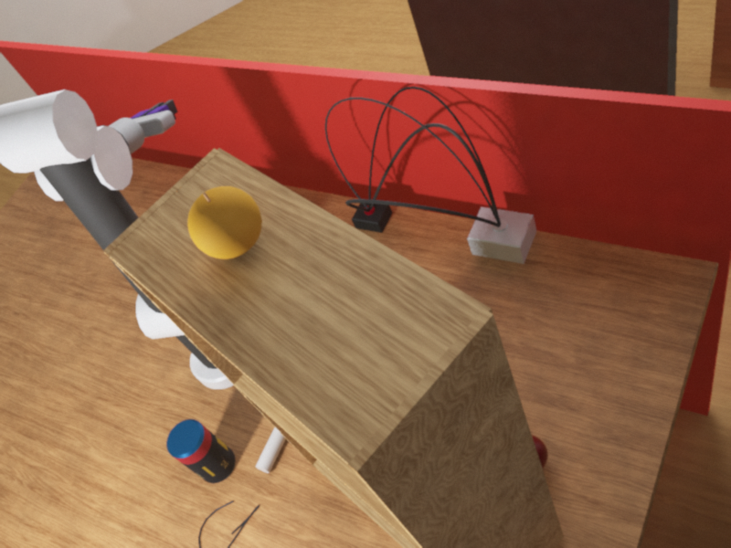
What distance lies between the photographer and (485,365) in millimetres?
606

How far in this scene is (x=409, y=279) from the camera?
0.618 meters

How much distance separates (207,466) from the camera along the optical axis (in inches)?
46.95

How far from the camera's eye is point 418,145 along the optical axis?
1.387 metres

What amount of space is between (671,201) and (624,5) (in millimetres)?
999

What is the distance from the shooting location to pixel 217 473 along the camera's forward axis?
3.995 ft

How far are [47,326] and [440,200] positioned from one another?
87.6 cm

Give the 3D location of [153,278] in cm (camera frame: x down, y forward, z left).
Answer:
(0.4, 71.1, 20.3)

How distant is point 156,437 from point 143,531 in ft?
0.545

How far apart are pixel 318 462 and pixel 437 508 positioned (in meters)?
0.558

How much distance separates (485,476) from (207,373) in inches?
29.12

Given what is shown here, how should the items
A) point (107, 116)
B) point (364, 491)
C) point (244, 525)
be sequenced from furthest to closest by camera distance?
point (107, 116)
point (244, 525)
point (364, 491)

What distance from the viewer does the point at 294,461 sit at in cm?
122.4

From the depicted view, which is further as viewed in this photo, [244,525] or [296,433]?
[244,525]

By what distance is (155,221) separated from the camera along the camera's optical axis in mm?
756

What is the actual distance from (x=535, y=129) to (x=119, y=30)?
2710 millimetres

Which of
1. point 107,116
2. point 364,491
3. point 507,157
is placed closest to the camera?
point 364,491

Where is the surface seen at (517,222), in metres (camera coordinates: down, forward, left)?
(-0.090, 1.300, -0.266)

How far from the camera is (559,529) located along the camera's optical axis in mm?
999

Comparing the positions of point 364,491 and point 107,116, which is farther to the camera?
point 107,116

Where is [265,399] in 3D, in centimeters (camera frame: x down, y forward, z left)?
(16.0, 94.6, 12.8)

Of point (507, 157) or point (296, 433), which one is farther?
point (507, 157)

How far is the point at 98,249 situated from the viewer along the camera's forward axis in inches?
66.05
